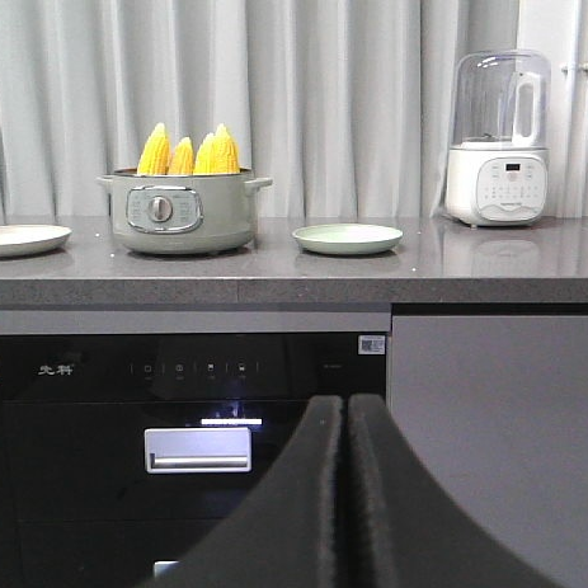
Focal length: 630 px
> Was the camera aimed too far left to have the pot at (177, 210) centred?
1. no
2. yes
1
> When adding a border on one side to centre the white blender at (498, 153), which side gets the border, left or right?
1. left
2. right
2
